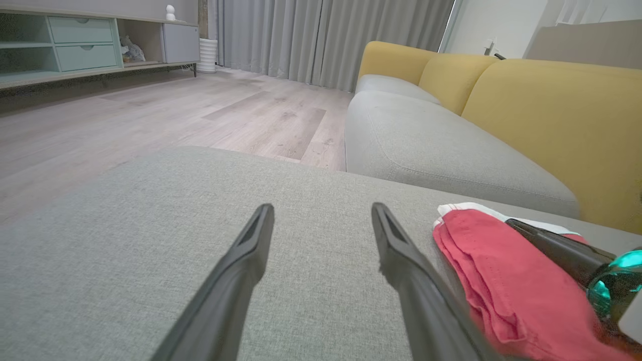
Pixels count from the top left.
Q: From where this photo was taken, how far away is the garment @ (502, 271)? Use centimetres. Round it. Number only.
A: 20
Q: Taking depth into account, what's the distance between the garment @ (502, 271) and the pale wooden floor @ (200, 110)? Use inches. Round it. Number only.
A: 75
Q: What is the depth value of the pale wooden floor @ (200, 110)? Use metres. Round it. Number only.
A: 1.69
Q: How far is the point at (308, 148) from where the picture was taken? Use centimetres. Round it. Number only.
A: 142
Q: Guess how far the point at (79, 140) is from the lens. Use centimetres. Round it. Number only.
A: 106
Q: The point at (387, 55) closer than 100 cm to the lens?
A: no
